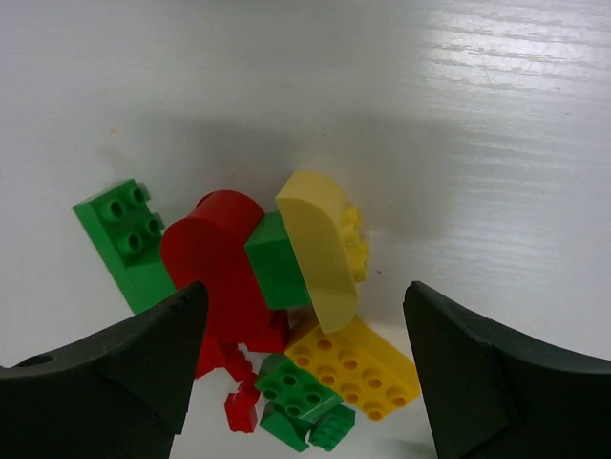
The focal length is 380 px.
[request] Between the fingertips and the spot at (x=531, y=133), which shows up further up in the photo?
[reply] the spot at (x=531, y=133)
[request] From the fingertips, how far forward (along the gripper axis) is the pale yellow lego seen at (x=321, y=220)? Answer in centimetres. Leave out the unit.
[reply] 1.1
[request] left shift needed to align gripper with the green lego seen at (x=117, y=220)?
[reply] yes
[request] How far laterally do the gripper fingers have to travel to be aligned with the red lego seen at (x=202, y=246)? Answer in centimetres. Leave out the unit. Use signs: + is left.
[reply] 4.0
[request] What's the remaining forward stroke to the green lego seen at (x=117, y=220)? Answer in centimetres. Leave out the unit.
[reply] 2.7
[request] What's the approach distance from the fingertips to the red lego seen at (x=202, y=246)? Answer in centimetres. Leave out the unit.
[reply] 1.3
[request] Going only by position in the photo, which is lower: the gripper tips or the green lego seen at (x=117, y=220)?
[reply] the gripper tips
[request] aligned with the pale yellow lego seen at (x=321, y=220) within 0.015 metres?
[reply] no
